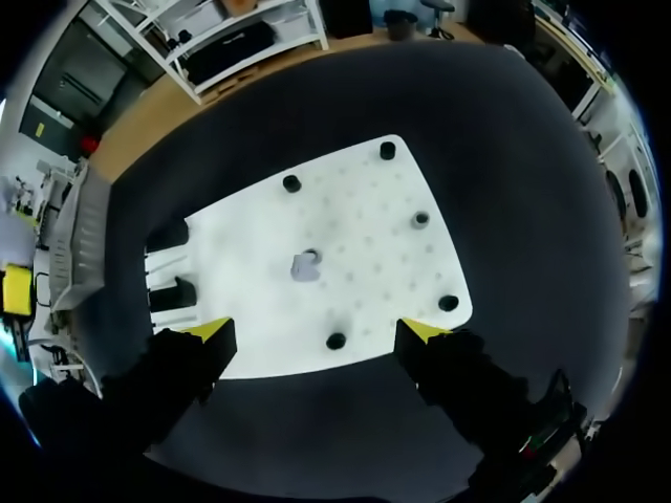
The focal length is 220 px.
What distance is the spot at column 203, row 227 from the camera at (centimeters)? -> 18.7cm
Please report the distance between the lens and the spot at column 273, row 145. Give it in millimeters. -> 198mm
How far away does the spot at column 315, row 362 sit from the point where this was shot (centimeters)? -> 14.4cm
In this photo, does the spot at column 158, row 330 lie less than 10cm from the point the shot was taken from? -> No
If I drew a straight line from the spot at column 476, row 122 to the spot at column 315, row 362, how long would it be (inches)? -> 10.4in
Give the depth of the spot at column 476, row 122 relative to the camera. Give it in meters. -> 0.158m
